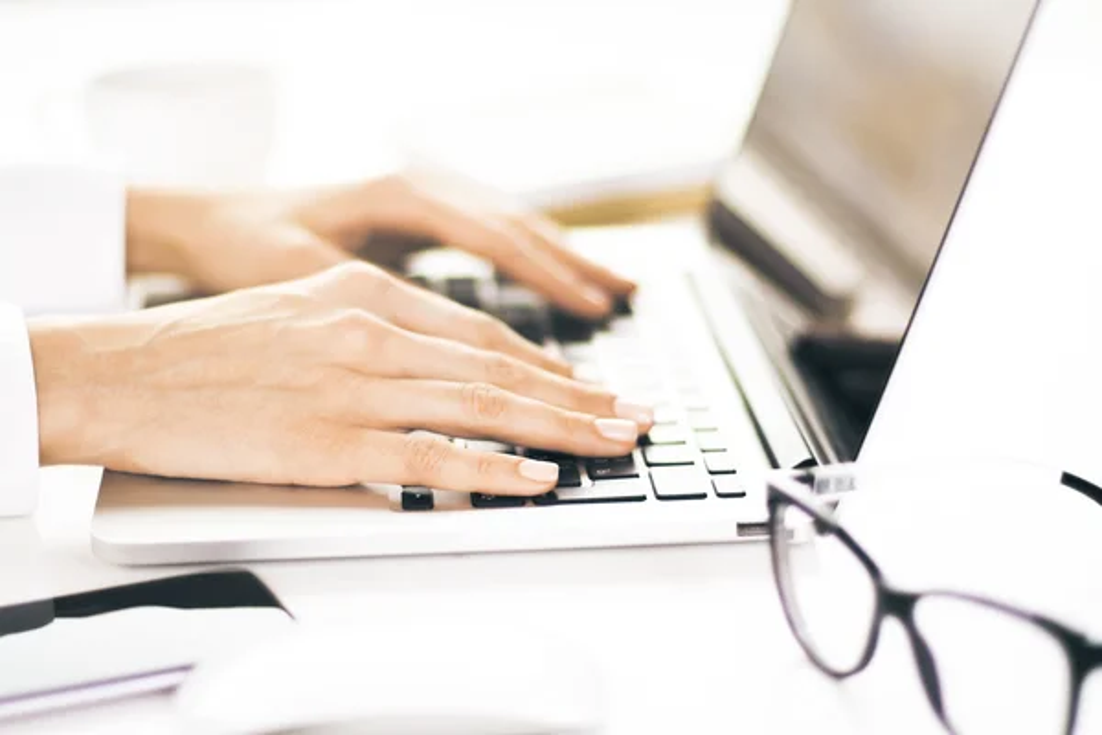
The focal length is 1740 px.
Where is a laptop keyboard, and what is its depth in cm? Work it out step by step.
Position in the image: (629, 372)
Endpoints: (416, 280), (742, 497)
Size in pixels = √((742 - 416)² + (497 - 280)²) = 392 px
True size ≈ 13.9 cm
Distance from the camera = focal length · true size / size in pixels = 1740 · 13.9 / 392 = 61.7 cm
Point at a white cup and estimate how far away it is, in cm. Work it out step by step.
Position in the image: (175, 124)
Endpoints: (46, 120), (274, 125)
Size in pixels = √((274 - 46)² + (125 - 120)²) = 228 px
True size ≈ 9.9 cm
Distance from the camera = focal length · true size / size in pixels = 1740 · 9.9 / 228 = 75.6 cm
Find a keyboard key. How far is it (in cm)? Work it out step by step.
Position in the image: (605, 493)
Endpoints: (544, 504), (649, 487)
Size in pixels = √((649 - 544)² + (504 - 487)²) = 106 px
True size ≈ 3.4 cm
Distance from the camera = focal length · true size / size in pixels = 1740 · 3.4 / 106 = 55.8 cm
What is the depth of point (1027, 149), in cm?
60.4
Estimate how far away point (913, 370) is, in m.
0.61
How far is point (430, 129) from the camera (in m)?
0.85
